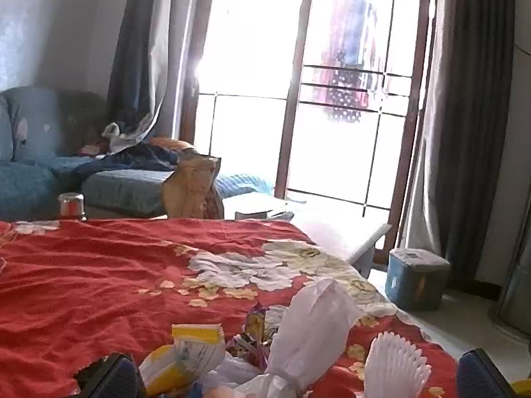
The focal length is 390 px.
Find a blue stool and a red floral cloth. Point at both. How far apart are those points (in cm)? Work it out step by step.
Blue stool: at (417, 280), depth: about 181.8 cm
Red floral cloth: at (68, 293), depth: about 42.2 cm
Gap in the image plane: about 88.0 cm
Depth gap = 181.8 - 42.2 = 139.6 cm
Distance = sqrt(gap in the image plane^2 + depth gap^2) = sqrt(88.0^2 + 139.6^2) = 165.0 cm
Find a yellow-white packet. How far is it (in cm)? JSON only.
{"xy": [190, 349], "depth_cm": 29.1}
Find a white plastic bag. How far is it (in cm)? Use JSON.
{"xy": [292, 356], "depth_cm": 28.0}
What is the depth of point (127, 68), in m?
2.344
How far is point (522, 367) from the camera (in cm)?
140.7
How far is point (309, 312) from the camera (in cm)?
29.2
